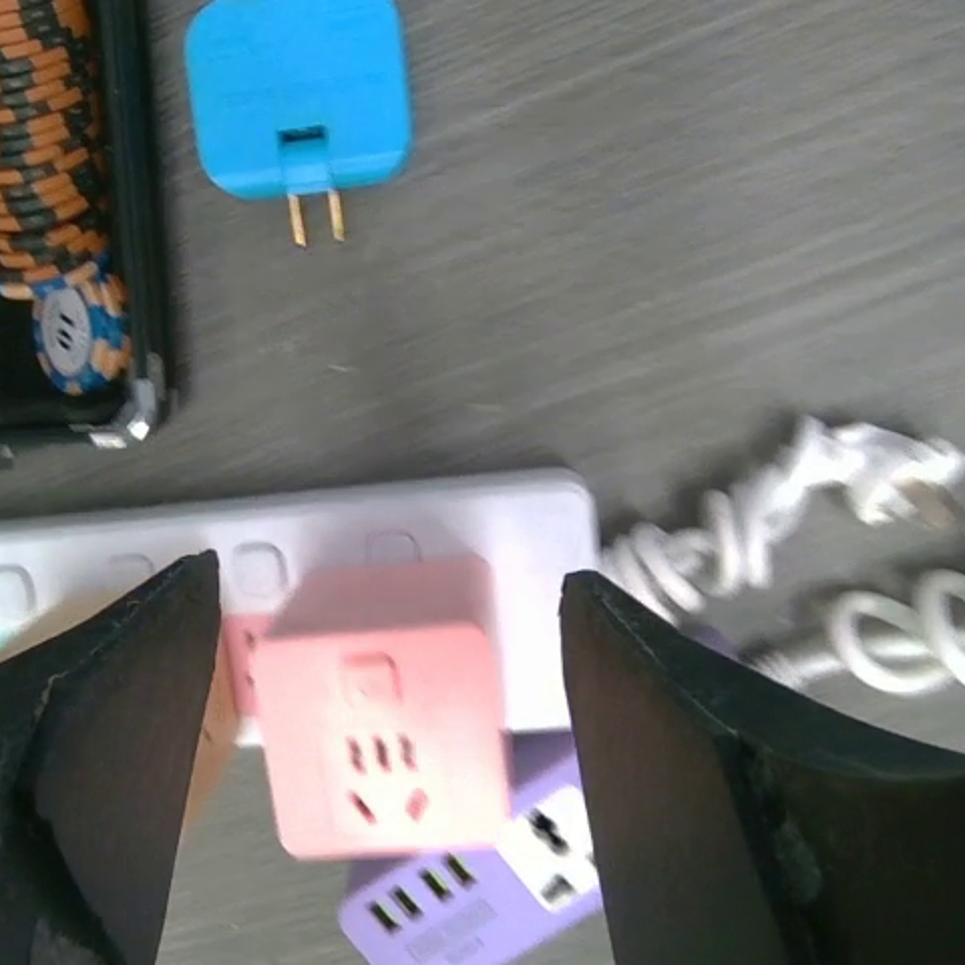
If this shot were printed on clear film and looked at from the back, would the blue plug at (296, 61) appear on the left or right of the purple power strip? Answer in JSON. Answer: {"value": "right"}
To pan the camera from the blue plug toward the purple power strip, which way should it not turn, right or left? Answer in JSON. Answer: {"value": "left"}
